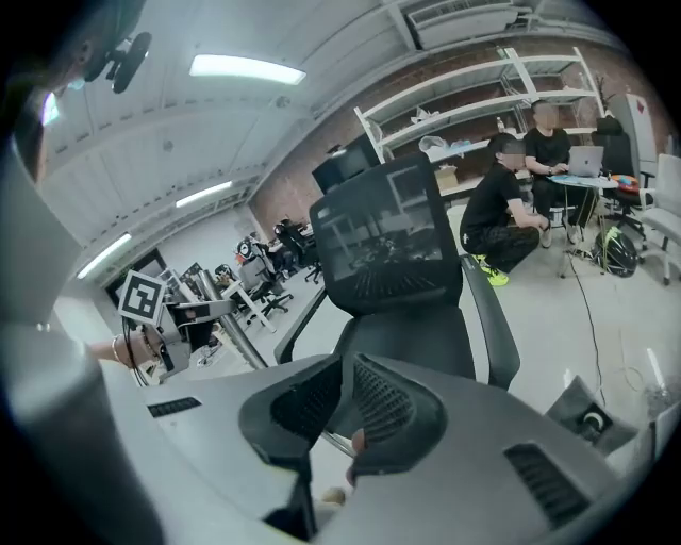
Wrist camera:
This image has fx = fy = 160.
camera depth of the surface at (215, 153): 216 cm
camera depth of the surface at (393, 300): 59 cm
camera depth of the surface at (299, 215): 414 cm
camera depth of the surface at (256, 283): 229 cm
